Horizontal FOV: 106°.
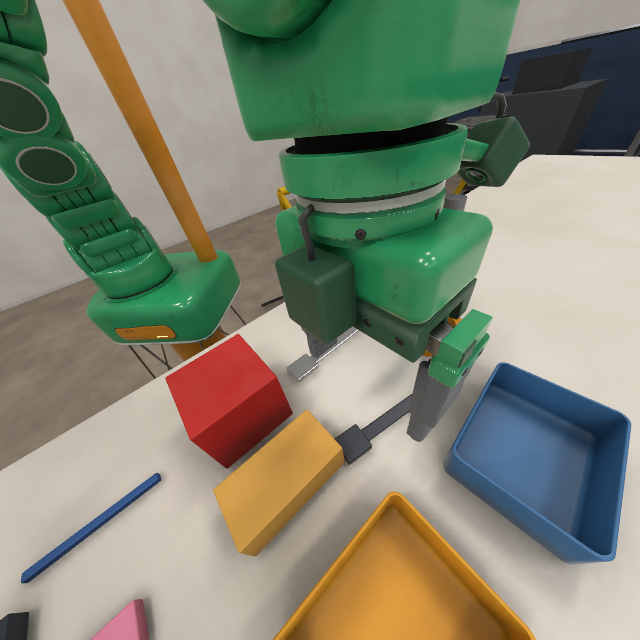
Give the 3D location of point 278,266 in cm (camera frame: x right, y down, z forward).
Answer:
(-1.8, -2.4, 10.6)

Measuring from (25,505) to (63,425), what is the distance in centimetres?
159.0

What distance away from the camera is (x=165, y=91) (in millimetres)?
2524

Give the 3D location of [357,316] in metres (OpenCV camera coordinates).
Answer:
(0.018, -0.002, 0.118)

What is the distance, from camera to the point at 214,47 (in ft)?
8.57

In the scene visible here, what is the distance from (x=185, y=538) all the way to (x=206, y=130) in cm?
383.6

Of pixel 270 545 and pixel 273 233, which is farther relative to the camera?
pixel 273 233

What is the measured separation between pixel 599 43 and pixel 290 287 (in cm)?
460.3

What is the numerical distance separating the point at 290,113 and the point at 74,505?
0.45 meters

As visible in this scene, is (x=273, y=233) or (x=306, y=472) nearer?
(x=306, y=472)

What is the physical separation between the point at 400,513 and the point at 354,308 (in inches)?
9.25

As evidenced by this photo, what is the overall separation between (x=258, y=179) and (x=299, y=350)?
12.658 ft

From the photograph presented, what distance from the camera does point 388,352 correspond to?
1.255 feet

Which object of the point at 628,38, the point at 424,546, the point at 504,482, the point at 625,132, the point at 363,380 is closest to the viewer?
the point at 424,546

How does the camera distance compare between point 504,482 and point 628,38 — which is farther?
point 628,38

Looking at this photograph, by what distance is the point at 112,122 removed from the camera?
2.39 meters

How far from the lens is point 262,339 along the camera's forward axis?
443 mm

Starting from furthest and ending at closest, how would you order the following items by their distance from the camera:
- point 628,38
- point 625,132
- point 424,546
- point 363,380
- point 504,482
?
point 625,132, point 628,38, point 363,380, point 504,482, point 424,546

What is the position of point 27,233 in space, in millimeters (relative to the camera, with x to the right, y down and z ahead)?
(-2871, -849, 2358)

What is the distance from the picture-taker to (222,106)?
2880mm

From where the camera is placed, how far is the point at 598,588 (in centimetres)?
18.8

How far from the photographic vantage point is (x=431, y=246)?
80mm

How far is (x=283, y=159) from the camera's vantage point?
0.09 meters
